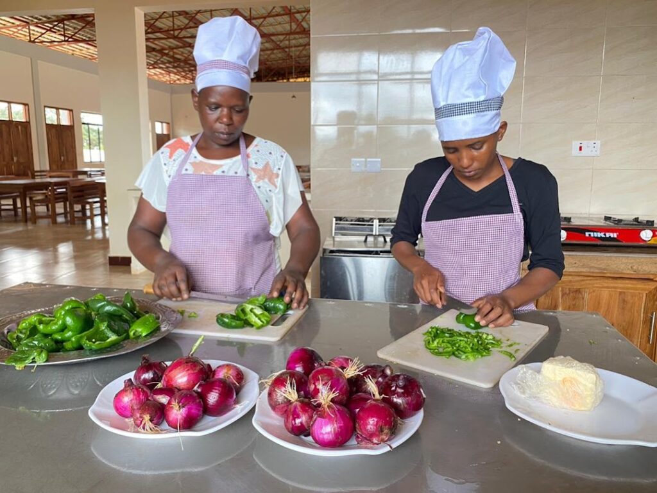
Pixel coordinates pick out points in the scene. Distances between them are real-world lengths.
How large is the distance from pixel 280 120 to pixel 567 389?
1707 centimetres

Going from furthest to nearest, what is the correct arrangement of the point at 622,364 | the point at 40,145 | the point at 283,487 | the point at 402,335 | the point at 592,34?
the point at 40,145 > the point at 592,34 > the point at 402,335 > the point at 622,364 > the point at 283,487

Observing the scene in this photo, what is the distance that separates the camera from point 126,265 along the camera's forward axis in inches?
253

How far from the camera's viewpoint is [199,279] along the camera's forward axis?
1917 mm

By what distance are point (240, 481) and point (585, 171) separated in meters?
3.52

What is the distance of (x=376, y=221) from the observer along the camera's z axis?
11.5ft

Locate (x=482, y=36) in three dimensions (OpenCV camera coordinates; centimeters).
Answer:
(50, -68, 161)

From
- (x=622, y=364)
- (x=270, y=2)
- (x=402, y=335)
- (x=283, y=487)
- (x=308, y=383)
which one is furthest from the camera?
(x=270, y=2)

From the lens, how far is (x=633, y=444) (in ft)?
2.82

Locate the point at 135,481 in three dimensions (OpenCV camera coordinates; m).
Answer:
(-0.30, 0.36, 0.77)

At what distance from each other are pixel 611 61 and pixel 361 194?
1.92 m

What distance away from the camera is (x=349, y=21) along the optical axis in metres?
3.55

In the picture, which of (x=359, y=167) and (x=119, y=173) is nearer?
(x=359, y=167)

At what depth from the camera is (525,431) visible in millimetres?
924

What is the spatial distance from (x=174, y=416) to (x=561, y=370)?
0.74 meters

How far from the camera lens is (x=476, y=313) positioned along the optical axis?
150cm

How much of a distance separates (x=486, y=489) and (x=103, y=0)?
656 centimetres

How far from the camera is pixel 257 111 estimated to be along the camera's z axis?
17391 mm

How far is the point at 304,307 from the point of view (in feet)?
5.42

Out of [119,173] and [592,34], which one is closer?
[592,34]

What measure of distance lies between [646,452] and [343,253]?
2382 mm

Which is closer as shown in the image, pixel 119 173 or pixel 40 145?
pixel 119 173

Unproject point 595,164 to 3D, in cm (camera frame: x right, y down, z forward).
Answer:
(189, -58, 352)
